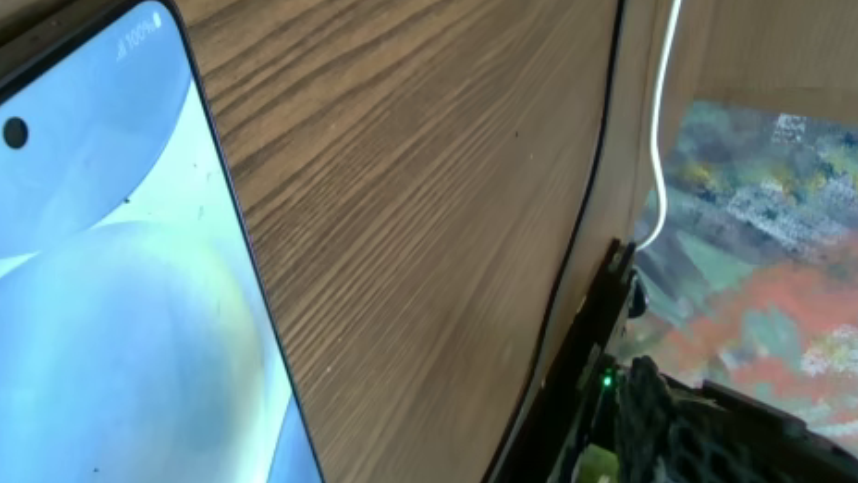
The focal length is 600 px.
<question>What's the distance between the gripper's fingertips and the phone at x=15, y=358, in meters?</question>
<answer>0.046 m.</answer>
